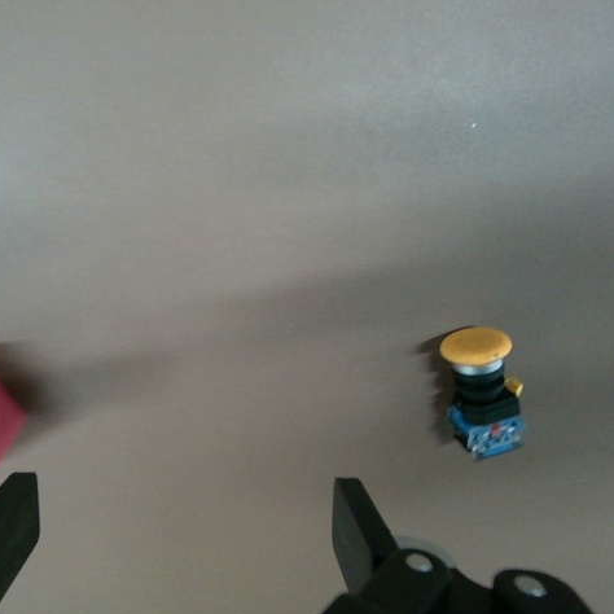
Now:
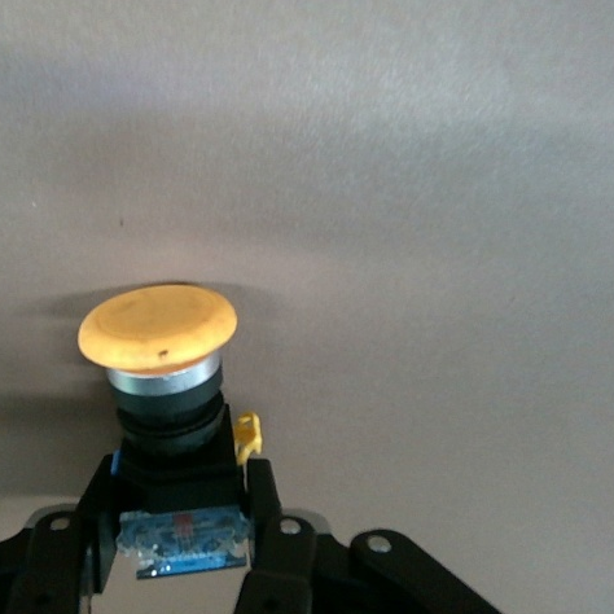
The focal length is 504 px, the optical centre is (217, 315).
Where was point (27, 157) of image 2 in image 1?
[403, 295]
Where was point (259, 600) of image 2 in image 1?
on the gripper
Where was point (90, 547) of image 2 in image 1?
on the gripper
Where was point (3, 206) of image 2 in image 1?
[395, 316]
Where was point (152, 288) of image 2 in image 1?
[458, 333]
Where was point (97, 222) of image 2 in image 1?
[431, 312]
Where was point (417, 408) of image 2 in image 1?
[587, 358]
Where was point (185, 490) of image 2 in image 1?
[500, 411]
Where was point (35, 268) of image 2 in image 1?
[408, 337]
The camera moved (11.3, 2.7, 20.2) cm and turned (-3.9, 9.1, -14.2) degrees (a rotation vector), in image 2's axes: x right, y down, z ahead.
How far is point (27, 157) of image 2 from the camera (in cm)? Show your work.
Match in image 1: (403, 295)
Lens distortion: small
Corrected for the turn = (403, 295) rotated by (3.9, -9.1, 14.2) degrees = (321, 297)
Shift in x = 321 - 27 = 294 px
Pixels from centre = 321 - 217 = 104 px
Depth = (focal length × move right - pixels from centre × move ahead) / shift = (504 × 11.3 - 104 × 20.2) / 294 = (5695.2 - 2100.8) / 294 = 3594.4 / 294 = 12.2 cm
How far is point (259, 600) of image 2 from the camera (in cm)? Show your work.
Match in image 1: it moves with the camera, so can't triangulate
Depth ≈ 8.7 cm
